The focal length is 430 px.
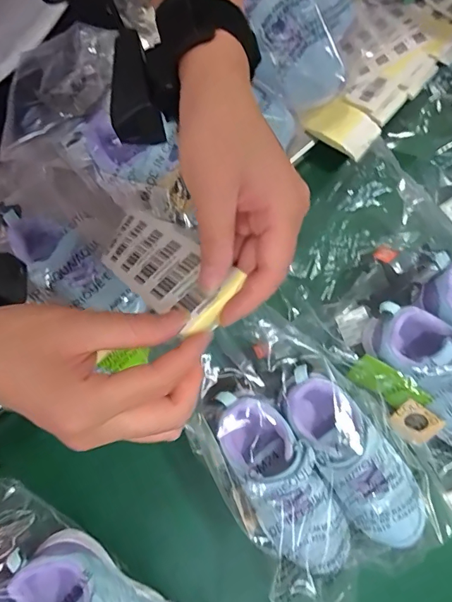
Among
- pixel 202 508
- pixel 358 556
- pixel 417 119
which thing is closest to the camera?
pixel 358 556

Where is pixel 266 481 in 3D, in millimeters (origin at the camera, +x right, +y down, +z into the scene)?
(36, 159, 366)

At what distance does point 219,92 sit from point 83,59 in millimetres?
242

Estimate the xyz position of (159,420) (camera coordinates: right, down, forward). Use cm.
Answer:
(-3.7, 6.7, 23.9)

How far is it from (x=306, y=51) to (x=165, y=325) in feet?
1.227

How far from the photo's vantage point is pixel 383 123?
49.9 centimetres

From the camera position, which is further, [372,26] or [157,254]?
[372,26]

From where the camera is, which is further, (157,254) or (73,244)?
(73,244)

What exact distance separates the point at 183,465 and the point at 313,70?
44.0 cm

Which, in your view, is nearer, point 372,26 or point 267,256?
point 267,256

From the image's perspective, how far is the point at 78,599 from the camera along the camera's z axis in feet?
1.194

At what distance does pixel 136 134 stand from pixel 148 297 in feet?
0.344

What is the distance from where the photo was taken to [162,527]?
43.4 cm

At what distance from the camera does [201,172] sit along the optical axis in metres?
0.244

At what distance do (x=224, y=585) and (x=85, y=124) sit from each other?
477 millimetres

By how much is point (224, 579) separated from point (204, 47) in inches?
17.72

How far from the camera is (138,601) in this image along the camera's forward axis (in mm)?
389

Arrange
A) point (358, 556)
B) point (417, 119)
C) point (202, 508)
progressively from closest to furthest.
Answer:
point (358, 556)
point (202, 508)
point (417, 119)

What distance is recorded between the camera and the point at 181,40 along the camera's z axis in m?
0.258

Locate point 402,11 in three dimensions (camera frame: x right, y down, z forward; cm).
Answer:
(21.2, -34.6, 52.8)

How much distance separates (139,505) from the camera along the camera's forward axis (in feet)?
1.448

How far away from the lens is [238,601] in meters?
0.407

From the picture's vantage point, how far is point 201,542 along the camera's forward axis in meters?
0.425
